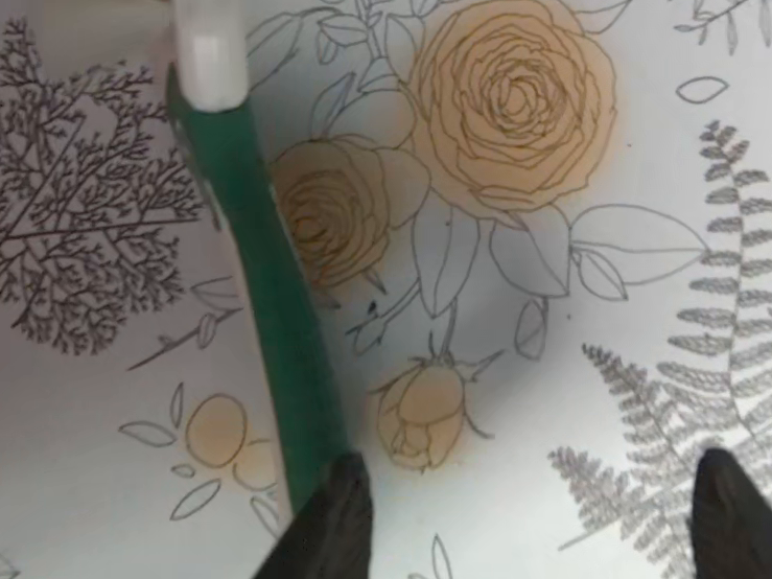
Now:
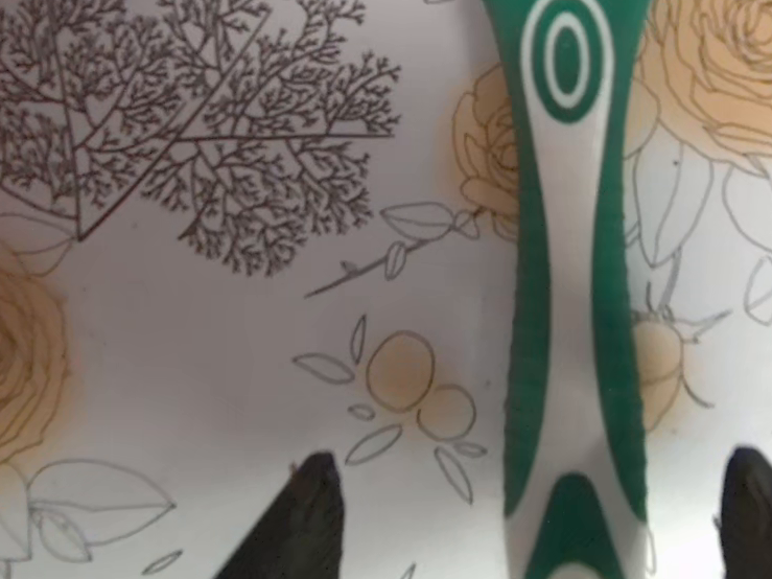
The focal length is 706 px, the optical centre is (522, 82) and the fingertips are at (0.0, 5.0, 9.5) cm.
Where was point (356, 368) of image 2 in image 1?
[177, 431]
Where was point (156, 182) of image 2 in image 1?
out of view
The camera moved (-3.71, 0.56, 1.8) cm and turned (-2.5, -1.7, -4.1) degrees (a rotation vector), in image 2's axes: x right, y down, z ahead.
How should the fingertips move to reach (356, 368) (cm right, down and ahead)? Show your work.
Same point in image 1: (177, 431)
Lens distortion: small
Corrected for the turn = (177, 431) rotated by (2.5, 1.7, 4.1) degrees = (187, 365)
Disparity in x = 187 - 356 = -169 px
Pixels from centre = 187 - 522 = -335 px
Depth = (focal length × move right - pixels from centre × move ahead) / disparity = (706 × (-3.71) - (-335) × 1.8) / (-169) = (-2619.26 - (-603)) / (-169) = -2016.26 / (-169) = 11.9 cm
Right of the camera ≈ -2.8 cm
Down from the camera ≈ 4.6 cm
Offset = (right, down, depth) - fingertips = (-2.8, 4.6, 11.9) - (0.0, 5.0, 9.5) = (-2.8, -0.4, 2.4) cm
Between the fingers? no
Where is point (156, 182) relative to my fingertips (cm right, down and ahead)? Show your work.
Same point in image 1: out of view, so can't triangulate
Depth ≈ 12.1 cm
Right of the camera = (x - centre x) × depth / focal length = (156 - 522) × 12.1 / 706 = -6.3 cm
Down from the camera = (y - centre y) × depth / focal length = (182 - 82) × 12.1 / 706 = 1.7 cm
Offset = (right, down, depth) - fingertips = (-6.3, 1.7, 12.1) - (0.0, 5.0, 9.5) = (-6.3, -3.3, 2.6) cm
Between the fingers? no
